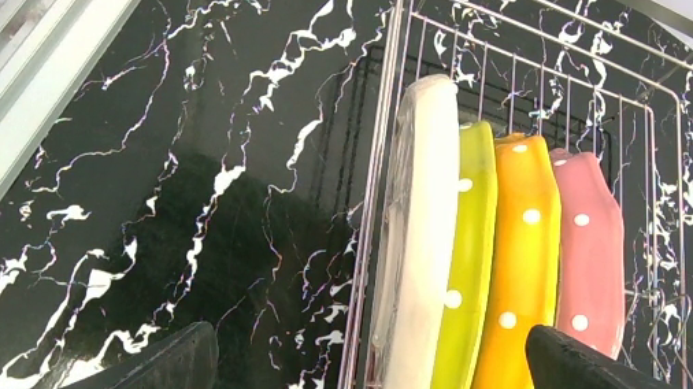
- How far does the orange plate at (527, 207) sit from the gripper fingertips in inches?
- 5 inches.
- How far does the lime-green plate at (477, 207) sit from the gripper fingertips in inches?
- 4 inches.
